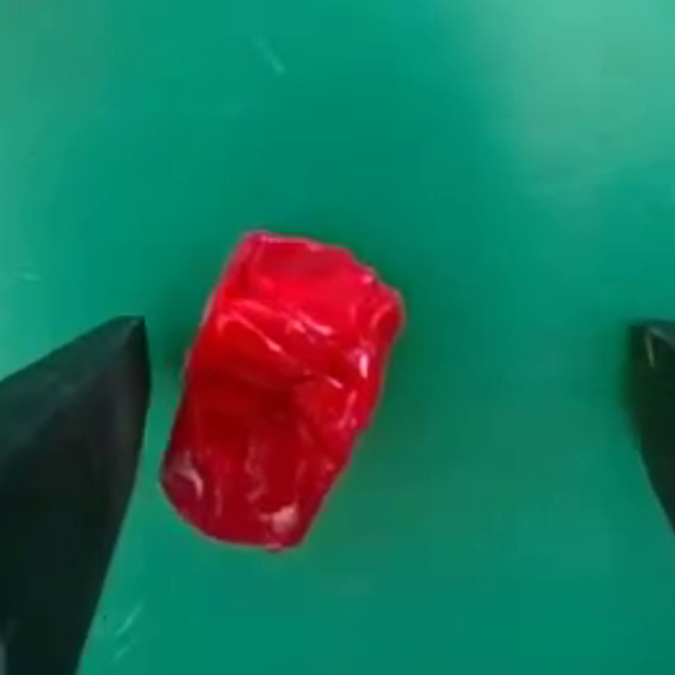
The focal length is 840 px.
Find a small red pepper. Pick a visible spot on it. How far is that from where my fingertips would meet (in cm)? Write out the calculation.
Where the fingertips would meet: at (387, 358), depth: about 10.9 cm
Small red pepper: at (278, 389), depth: about 9.1 cm
Ahead = object depth - fingertip depth = 9.1 - 10.9 = -1.8 cm
Right of the fingertips: about -1.4 cm
Down from the fingertips: about 0.0 cm
Total distance = sqrt(ahead^2 + right^2 + down^2) = sqrt((-1.8)^2 + (-1.4)^2 + 0.0^2) = 2.3 cm
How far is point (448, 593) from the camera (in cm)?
11.8
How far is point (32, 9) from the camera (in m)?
0.11
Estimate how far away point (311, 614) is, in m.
0.12
